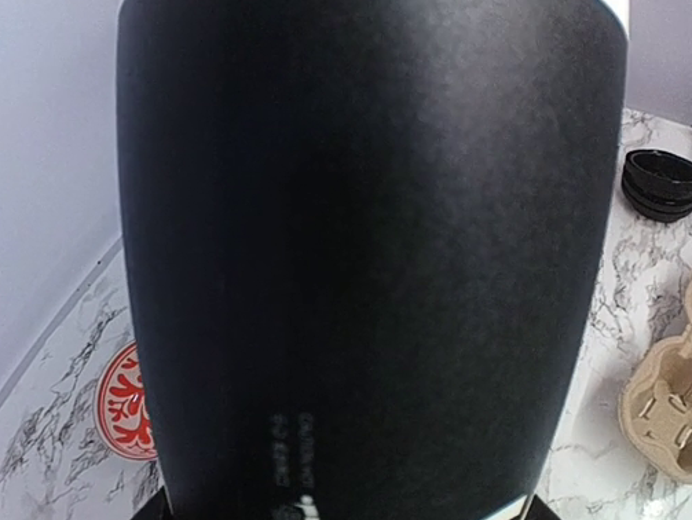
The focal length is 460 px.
Depth reading at pixel (604, 288)?
A: 26 centimetres
B: 18 centimetres
C: 57 centimetres
D: 38 centimetres
D
Depth reading at pixel (351, 319)?
A: 5 centimetres
B: 8 centimetres
C: 3 centimetres
D: 2 centimetres
A
Depth reading at pixel (66, 132)?
A: 22 centimetres
B: 5 centimetres
C: 46 centimetres
D: 11 centimetres
C
Depth reading at pixel (145, 418)?
A: 68 centimetres
B: 38 centimetres
B
Depth reading at pixel (585, 407)?
A: 33 centimetres
B: 50 centimetres
A
Depth reading at pixel (213, 120)?
A: 3 centimetres
B: 4 centimetres
B
10 centimetres — is pixel (207, 270) closer than that to the camera?
A: No
B: Yes
B
